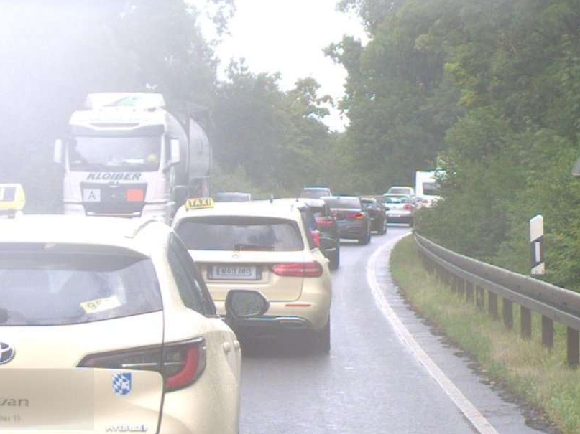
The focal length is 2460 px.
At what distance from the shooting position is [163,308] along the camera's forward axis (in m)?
9.31

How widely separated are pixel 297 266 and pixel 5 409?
13938 mm

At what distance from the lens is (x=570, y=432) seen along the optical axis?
1600 cm

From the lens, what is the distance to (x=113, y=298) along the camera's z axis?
391 inches

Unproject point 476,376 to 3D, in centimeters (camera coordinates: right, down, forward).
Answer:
(158, 135, 2097)

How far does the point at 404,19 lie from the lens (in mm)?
54292

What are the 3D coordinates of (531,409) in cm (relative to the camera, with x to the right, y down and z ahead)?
(176, 140, 1805)

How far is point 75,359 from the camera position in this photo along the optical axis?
356 inches

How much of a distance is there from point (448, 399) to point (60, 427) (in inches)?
385

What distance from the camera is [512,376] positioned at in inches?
809

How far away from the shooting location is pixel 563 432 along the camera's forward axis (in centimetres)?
1581

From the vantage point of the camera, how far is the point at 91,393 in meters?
9.01

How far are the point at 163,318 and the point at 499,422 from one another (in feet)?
25.8

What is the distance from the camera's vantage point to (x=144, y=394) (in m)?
9.07

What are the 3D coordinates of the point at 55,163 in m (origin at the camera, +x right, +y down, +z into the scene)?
(-7.58, -1.70, 79.40)
